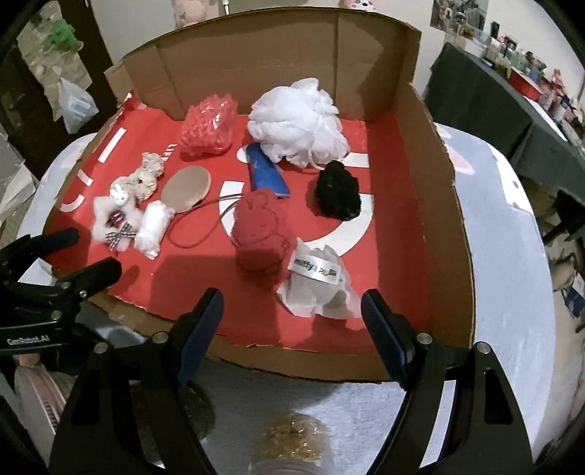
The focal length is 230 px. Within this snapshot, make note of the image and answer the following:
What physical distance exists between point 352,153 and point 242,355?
20.5 centimetres

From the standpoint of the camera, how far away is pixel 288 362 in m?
0.11

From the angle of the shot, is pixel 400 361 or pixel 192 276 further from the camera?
pixel 192 276

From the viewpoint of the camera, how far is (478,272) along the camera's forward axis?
148 mm

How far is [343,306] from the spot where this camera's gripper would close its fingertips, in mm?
35

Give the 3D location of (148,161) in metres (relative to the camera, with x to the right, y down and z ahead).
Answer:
(-0.153, -0.077, 0.200)

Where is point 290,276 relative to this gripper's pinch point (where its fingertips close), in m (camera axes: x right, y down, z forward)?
(-0.001, -0.008, 0.014)

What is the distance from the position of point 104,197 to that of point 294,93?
0.20 meters

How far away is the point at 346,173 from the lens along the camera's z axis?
0.536 feet

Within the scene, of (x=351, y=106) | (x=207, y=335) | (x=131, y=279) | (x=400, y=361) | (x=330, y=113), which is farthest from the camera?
(x=351, y=106)

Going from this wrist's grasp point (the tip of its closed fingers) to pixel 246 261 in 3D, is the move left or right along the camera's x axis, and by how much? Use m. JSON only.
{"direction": "left", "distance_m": 0.029}

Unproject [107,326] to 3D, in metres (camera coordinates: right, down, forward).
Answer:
(-0.172, 0.088, 0.146)

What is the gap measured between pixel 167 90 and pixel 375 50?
0.856 ft

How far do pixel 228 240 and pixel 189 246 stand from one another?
0.03 m

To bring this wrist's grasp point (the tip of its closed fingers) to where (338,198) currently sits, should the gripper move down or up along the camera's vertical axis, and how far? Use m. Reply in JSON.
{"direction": "up", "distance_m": 0.061}

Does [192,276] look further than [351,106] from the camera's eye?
No

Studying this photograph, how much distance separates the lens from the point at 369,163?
210 mm

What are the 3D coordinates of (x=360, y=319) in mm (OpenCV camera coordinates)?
(47, 59, 140)

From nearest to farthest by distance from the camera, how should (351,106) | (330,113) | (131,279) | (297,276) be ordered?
(297,276) < (131,279) < (330,113) < (351,106)

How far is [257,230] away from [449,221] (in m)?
0.12

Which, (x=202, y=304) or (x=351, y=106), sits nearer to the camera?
(x=202, y=304)

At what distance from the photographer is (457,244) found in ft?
0.31

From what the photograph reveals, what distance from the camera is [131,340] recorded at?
0.461ft

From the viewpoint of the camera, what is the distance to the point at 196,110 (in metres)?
0.19

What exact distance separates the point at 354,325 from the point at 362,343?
0.045ft

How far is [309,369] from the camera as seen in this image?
101 mm

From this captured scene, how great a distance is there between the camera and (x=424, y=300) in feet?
0.39
